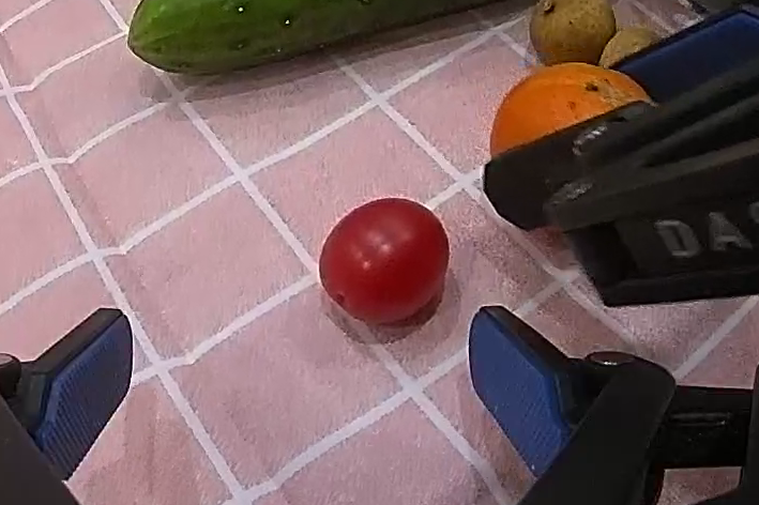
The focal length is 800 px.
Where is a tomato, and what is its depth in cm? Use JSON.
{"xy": [384, 260], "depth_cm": 17.6}
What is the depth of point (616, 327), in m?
0.178
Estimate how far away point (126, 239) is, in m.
0.212
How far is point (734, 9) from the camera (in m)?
0.158
